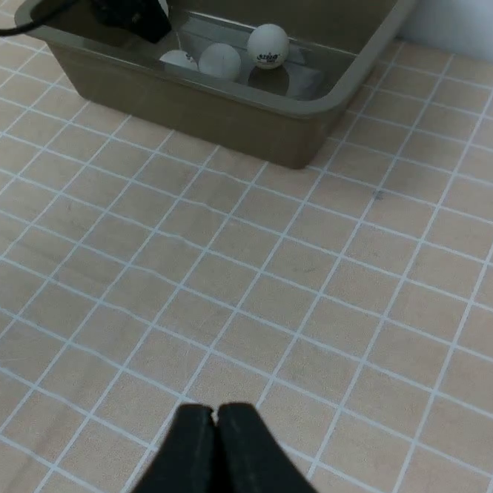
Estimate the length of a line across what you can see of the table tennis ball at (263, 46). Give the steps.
Real span ≈ 3.8 cm
Edges: (247, 46), (288, 46)
Span in pixels = 288 - 247 = 41 px
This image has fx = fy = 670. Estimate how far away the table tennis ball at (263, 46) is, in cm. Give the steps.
Distance from the camera = focal length × real span / span in pixels = 670 × 3.8 / 41 = 62.1 cm
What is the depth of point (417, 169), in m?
0.56
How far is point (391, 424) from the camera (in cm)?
42.5
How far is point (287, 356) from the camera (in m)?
0.46
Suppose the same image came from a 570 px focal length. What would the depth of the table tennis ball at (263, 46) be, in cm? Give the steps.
Distance from the camera = focal length × real span / span in pixels = 570 × 3.8 / 41 = 52.8 cm
